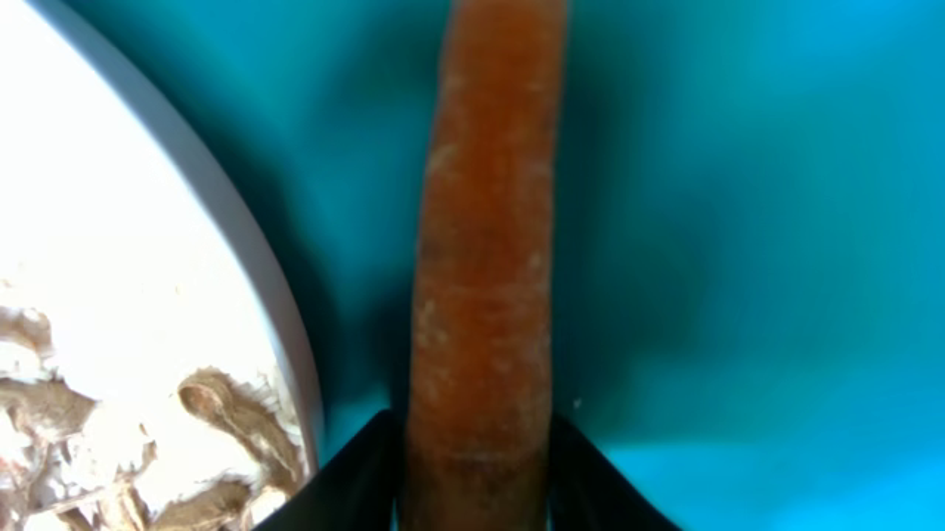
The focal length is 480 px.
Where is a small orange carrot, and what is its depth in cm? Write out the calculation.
Location: (480, 369)
Edge pixels: (418, 261), (549, 268)
Size in the image = √((549 - 418)² + (268 - 261)²) = 131 px
Physical size ≈ 1.9 cm
Distance from the camera = focal length × physical size / size in the image = 480 × 1.9 / 131 = 7.0 cm
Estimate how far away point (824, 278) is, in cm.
7.8
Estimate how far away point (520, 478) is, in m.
0.072
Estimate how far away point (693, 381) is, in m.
0.088
